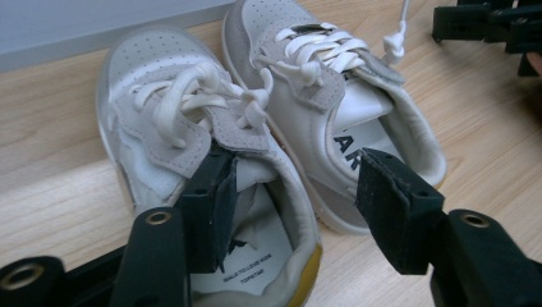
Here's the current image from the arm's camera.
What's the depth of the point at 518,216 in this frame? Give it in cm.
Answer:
approximately 19.1 cm
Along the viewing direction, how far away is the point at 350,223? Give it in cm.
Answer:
approximately 14.4 cm
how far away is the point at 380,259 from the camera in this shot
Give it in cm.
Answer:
approximately 16.1 cm
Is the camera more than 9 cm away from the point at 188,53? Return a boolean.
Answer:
true
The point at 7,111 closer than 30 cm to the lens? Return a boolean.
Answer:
true
